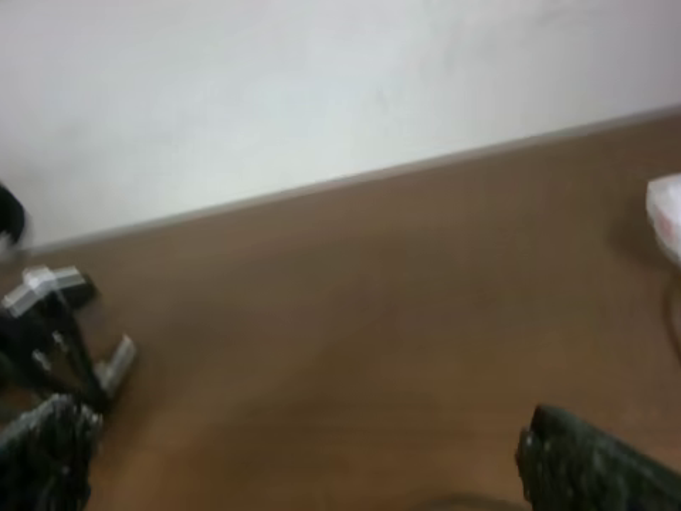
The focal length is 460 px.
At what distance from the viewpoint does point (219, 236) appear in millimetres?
607

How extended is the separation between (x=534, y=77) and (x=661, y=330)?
34.2 centimetres

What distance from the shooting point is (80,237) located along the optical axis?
0.759 meters

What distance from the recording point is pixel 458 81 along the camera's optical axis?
1.806 feet

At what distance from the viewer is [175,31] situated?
55.7 centimetres

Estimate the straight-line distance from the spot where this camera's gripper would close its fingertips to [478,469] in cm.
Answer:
21.1

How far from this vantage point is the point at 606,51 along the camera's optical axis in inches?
20.30

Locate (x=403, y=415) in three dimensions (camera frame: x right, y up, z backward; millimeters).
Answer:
(41, -106, -309)

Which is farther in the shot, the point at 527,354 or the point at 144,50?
the point at 144,50

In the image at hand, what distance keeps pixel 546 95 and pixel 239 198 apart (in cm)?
42.7

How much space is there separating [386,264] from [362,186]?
179 mm

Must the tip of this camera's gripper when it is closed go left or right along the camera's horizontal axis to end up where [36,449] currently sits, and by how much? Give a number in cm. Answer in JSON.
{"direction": "left", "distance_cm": 4.5}

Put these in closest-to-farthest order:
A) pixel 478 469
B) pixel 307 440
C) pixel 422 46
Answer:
pixel 478 469, pixel 307 440, pixel 422 46

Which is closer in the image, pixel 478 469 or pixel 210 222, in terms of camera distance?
pixel 478 469

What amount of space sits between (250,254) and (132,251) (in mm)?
223

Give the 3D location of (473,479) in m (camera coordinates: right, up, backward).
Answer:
(0.074, -0.126, -0.263)

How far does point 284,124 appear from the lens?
609 mm

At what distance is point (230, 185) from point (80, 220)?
0.291 meters

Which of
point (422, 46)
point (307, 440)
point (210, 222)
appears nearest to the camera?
point (307, 440)

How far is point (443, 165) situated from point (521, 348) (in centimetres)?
31.1

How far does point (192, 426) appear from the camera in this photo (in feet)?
1.149

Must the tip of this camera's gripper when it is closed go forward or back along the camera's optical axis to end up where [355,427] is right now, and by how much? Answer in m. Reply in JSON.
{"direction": "forward", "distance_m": 0.217}

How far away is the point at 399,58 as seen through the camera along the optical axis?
54.5cm

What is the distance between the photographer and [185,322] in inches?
18.43

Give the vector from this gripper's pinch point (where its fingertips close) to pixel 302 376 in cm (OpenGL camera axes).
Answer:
(-2.4, -6.1, -26.7)

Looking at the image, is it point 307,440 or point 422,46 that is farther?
point 422,46

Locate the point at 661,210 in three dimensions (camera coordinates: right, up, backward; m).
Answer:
(0.220, 0.031, -0.328)
